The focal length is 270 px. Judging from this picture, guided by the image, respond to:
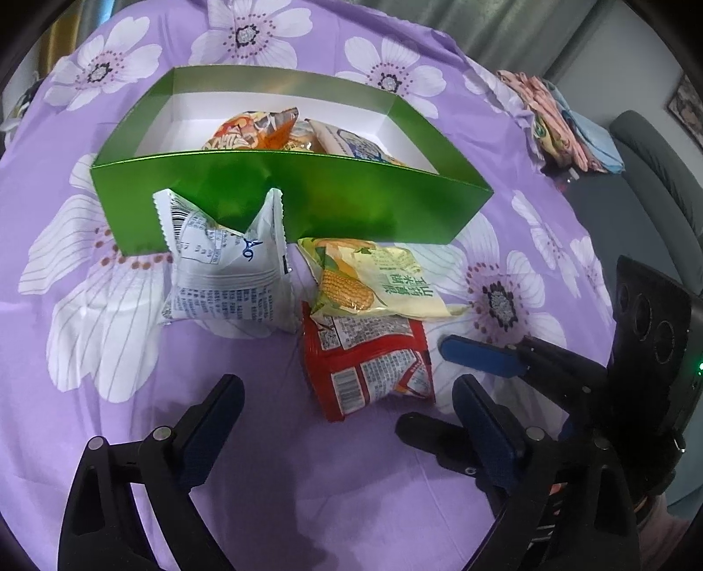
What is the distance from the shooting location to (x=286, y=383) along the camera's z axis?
12.7cm

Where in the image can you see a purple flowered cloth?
(112, 436)

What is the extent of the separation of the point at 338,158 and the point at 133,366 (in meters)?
0.15

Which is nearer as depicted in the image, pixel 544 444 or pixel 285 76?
pixel 544 444

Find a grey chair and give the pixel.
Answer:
(658,167)

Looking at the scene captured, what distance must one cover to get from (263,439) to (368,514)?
6.4 centimetres

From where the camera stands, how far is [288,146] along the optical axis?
0.19 m

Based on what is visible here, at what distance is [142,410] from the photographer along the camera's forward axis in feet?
0.30

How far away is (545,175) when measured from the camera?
24.14 inches

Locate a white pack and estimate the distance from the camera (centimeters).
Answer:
[228, 272], 10.1 centimeters

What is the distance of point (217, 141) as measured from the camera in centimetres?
14.2

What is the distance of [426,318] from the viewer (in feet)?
0.49

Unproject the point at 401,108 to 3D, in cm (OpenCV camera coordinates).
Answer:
(6.3, -23.0, 26.1)

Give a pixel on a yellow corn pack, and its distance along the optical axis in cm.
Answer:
(377, 281), 14.4 cm

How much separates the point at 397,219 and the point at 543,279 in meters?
0.25

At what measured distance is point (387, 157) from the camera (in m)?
0.20

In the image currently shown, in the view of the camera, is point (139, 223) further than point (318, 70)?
No

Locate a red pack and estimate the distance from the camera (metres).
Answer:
(368, 369), 0.129 metres

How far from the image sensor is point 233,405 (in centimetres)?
9.3

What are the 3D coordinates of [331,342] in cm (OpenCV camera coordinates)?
(-0.9, 2.1, 13.6)

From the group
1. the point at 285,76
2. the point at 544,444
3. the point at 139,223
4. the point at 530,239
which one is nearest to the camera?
the point at 544,444

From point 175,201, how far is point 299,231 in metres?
0.08

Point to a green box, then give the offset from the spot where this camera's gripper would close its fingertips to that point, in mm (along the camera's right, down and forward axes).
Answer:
(307, 198), offset (-23, -92, 13)
